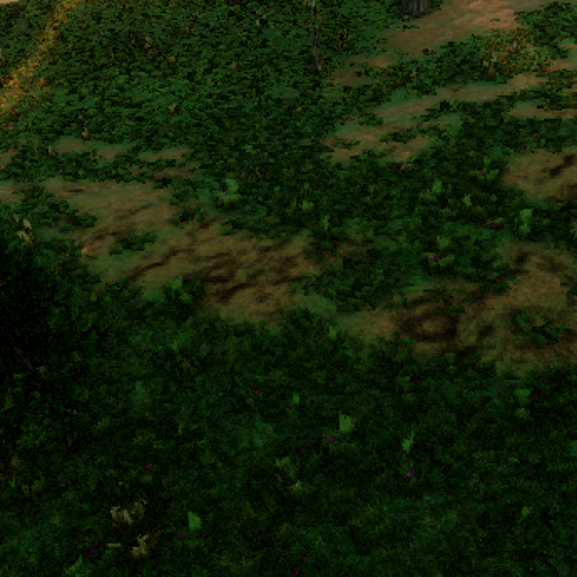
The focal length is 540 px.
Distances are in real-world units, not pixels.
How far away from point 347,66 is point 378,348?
1571 cm

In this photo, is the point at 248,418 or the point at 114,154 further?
the point at 114,154

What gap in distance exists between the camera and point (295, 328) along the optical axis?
860cm

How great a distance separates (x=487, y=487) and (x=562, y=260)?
204 inches

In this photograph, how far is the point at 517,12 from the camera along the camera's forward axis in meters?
23.8

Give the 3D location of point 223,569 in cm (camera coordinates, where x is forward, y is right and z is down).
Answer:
(521, -67, 290)

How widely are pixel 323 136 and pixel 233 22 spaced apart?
10.9 m

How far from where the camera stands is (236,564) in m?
5.18

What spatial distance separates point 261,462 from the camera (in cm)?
628

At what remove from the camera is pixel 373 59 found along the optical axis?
21357 mm

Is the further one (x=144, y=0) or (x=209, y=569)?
(x=144, y=0)

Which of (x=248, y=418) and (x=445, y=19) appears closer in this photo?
(x=248, y=418)

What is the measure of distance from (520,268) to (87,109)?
16467 millimetres

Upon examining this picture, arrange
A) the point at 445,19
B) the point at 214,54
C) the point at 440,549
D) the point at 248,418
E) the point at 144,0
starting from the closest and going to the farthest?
the point at 440,549
the point at 248,418
the point at 214,54
the point at 445,19
the point at 144,0

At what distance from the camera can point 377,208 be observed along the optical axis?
11662mm

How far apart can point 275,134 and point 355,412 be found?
12.1 metres

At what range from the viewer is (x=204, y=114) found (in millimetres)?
19195

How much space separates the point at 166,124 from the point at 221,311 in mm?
11800

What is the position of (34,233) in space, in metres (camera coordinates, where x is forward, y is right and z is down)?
(12.77, -5.89, -1.21)

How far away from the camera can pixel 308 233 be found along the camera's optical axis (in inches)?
442

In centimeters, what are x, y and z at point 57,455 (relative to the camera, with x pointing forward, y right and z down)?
(681, -300, 220)

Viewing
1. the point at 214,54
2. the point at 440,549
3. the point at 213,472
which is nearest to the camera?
the point at 440,549

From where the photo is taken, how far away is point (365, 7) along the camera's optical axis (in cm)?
2466
